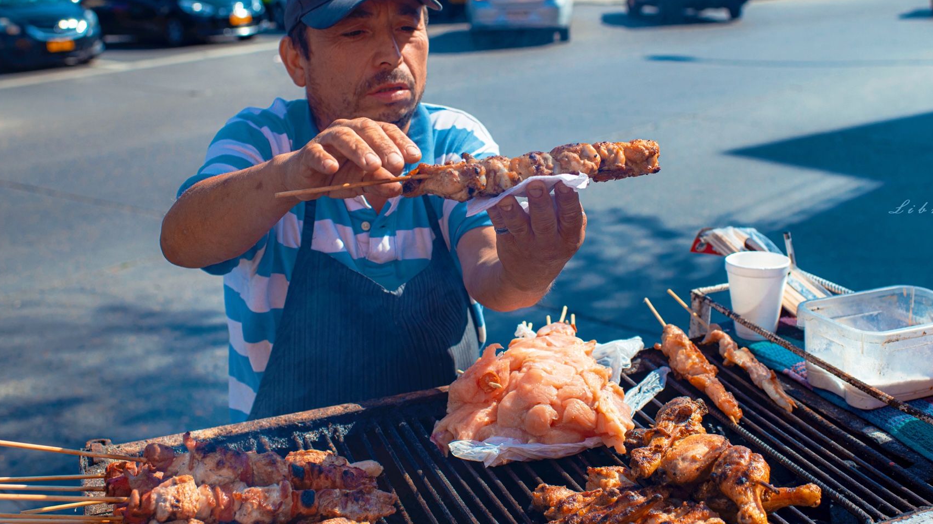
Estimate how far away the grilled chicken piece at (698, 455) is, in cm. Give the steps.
Edges: (659, 468), (728, 440)
Actual span ≈ 18.0 cm
Span in the image = sqrt((728 - 659)^2 + (468 - 440)^2) = 74 px
Focal length ≈ 850 px
Depth = focal length * actual span / span in the image = 850 * 18.0 / 74 = 206.8 cm
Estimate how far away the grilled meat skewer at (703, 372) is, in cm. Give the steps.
Edges: (662, 333), (740, 418)
Actual span ≈ 34.9 cm
Span in the image = sqrt((740 - 662)^2 + (418 - 333)^2) = 115 px
Depth = focal length * actual span / span in the image = 850 * 34.9 / 115 = 258.0 cm
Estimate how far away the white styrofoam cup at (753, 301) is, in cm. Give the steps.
Edges: (757, 251), (757, 340)
Actual span ≈ 30.8 cm
Span in the image = 340 - 251 = 89 px
Depth = focal length * actual span / span in the image = 850 * 30.8 / 89 = 294.2 cm
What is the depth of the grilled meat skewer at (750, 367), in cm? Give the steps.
Edges: (706, 334), (797, 406)
Actual span ≈ 35.2 cm
Span in the image = sqrt((797 - 706)^2 + (406 - 334)^2) = 116 px
Depth = focal length * actual span / span in the image = 850 * 35.2 / 116 = 257.9 cm
